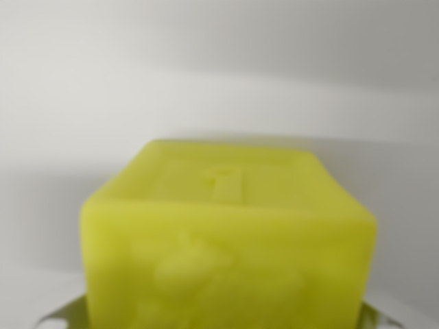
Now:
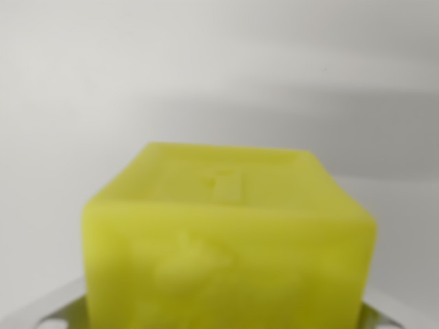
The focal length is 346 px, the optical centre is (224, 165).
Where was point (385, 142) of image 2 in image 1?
out of view
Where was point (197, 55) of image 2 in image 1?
[161, 45]
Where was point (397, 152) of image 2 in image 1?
out of view
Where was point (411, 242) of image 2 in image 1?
out of view
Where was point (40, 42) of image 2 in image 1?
out of view
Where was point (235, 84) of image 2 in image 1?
[245, 107]
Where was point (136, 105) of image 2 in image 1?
[36, 150]
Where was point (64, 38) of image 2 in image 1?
out of view
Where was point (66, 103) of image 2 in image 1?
out of view
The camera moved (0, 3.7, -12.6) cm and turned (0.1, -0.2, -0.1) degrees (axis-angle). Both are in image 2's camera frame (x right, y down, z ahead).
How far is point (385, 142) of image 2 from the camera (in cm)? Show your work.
Same point in image 1: out of view, so can't triangulate
Depth ≈ 24.6 cm
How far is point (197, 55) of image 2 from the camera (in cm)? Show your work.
Same point in image 1: (161, 45)
Lens distortion: small
With the camera's turn undone = (161, 45) rotated by (-0.1, 0.2, 0.1) degrees = (162, 46)
Parallax in x = 162 - 197 = -35 px
Pixels from centre = 162 - 224 = -62 px
Depth = (focal length * move right - pixels from centre * move ahead) / parallax = (346 * 0 - (-62) * (-12.6)) / (-35) = (0 - 781.2) / (-35) = -781.2 / (-35) = 22.3 cm
